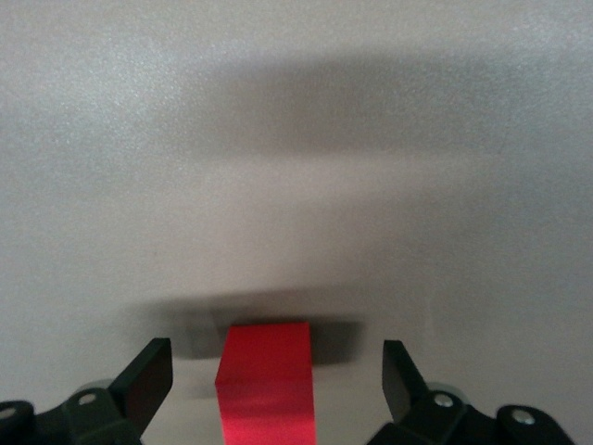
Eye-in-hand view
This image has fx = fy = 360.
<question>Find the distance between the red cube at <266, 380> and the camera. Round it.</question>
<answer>Depth: 0.12 m.</answer>
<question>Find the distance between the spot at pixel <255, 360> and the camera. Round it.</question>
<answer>Depth: 0.13 m.</answer>
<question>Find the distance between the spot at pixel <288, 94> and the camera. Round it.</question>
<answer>Depth: 0.13 m.</answer>
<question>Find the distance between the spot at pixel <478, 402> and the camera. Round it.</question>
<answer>Depth: 0.17 m.</answer>
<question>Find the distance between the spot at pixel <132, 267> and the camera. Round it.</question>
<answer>Depth: 0.15 m.</answer>
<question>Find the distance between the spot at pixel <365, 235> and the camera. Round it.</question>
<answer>Depth: 0.14 m.</answer>
